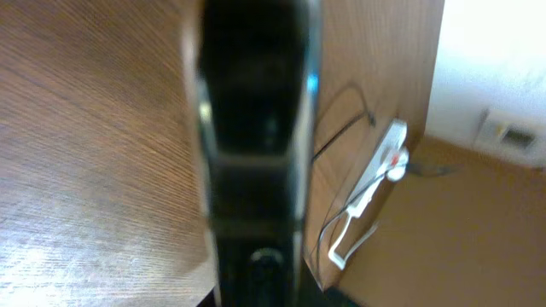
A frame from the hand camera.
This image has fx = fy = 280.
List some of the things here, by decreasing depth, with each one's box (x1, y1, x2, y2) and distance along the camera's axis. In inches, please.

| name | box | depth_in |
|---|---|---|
| white power strip | [328, 119, 409, 269] | 20.8 |
| white plug | [386, 148, 409, 182] | 20.4 |

